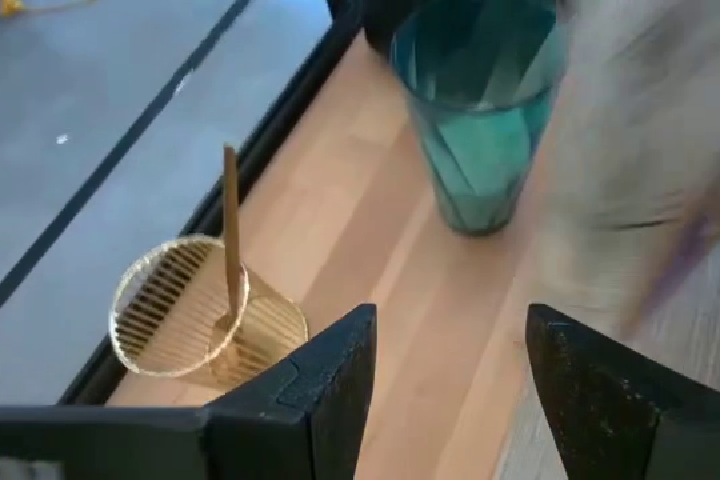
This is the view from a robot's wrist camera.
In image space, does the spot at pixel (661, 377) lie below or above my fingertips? below
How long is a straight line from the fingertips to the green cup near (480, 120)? 12.6 centimeters
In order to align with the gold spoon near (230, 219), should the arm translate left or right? left
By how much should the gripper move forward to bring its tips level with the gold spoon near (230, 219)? 10.8 centimeters
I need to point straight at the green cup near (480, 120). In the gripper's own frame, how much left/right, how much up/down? 2.3 centimeters right, 4.1 centimeters up
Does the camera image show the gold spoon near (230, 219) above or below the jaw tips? above
